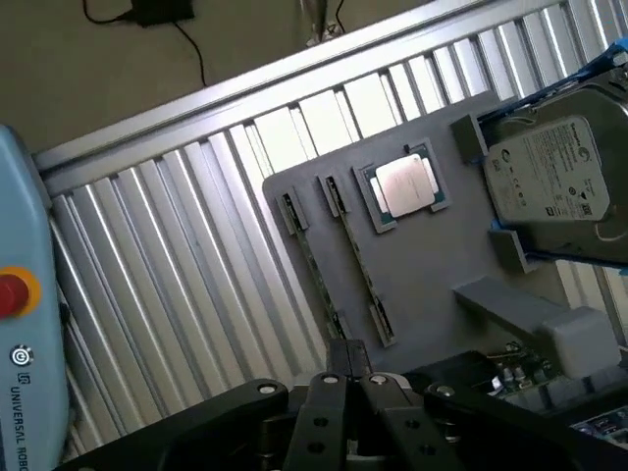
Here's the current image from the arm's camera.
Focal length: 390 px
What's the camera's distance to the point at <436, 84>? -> 32.2 cm
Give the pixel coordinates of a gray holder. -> <432, 249>
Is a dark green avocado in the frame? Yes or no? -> no
